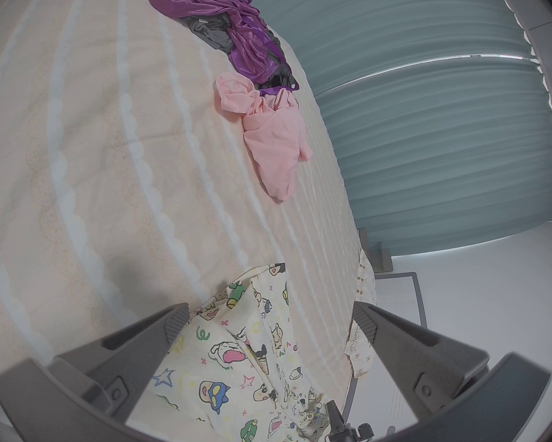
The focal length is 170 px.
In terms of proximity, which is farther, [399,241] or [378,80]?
[399,241]

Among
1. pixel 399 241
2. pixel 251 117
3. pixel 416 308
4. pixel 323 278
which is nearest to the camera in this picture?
pixel 251 117

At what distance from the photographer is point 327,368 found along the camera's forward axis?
44.8 cm

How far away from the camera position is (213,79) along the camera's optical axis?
0.244 metres

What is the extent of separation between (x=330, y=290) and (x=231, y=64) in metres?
0.689

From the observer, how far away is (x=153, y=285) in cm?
13.5

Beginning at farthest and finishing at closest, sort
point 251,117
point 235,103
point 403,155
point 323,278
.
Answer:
1. point 403,155
2. point 323,278
3. point 251,117
4. point 235,103

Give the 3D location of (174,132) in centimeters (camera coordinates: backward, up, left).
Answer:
(-17.8, 10.9, 12.3)

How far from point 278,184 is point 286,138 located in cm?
8.3

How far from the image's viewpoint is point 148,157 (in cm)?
14.9

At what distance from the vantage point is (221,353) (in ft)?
0.489

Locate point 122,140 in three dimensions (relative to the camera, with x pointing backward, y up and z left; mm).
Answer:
(-126, 80, 150)

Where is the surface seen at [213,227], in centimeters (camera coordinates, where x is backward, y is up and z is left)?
(-20.9, -0.8, 7.8)

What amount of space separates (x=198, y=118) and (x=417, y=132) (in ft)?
5.138

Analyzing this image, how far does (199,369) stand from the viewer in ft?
0.406

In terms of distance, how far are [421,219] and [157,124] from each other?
1906mm

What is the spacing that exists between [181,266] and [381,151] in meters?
1.559

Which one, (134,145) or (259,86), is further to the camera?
(259,86)

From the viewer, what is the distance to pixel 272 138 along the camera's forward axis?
0.946ft

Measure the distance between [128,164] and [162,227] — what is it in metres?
0.072

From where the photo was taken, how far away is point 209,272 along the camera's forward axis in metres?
0.192

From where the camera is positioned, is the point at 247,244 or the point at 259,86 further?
the point at 259,86

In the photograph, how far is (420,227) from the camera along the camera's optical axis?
54.39 inches
